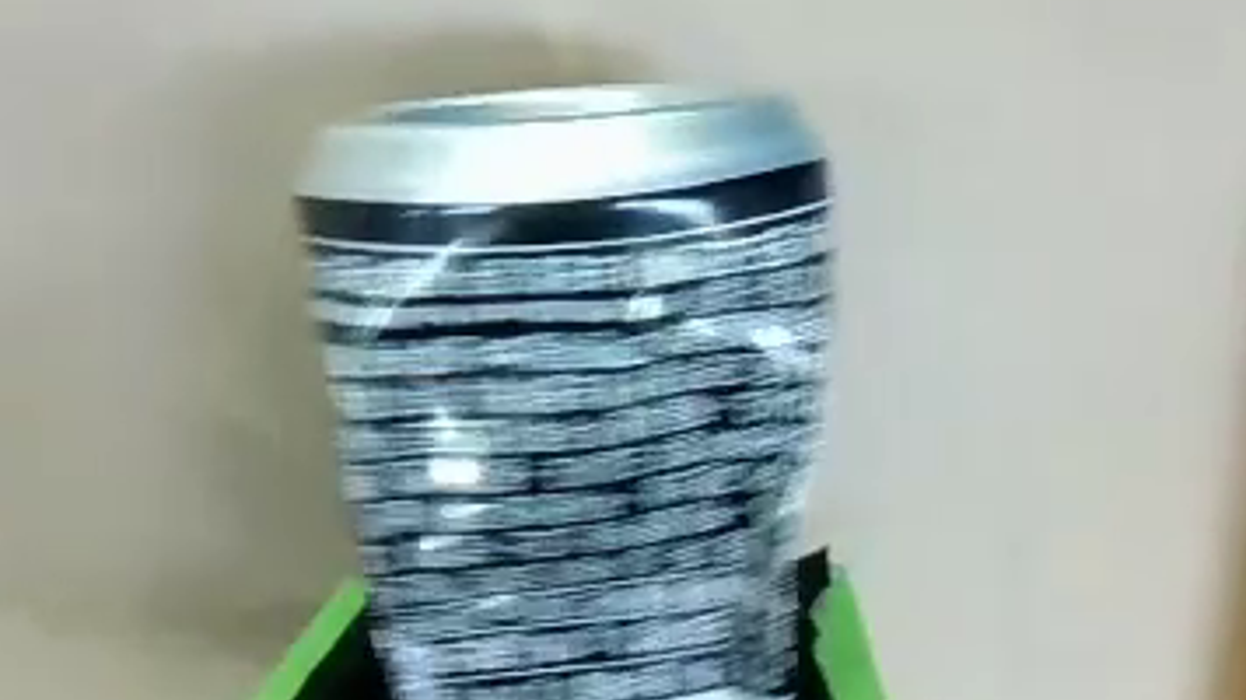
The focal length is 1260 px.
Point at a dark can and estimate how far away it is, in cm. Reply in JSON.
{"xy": [582, 519], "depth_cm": 12.0}
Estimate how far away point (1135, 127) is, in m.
0.168
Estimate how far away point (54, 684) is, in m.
0.142
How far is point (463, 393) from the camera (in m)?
0.115
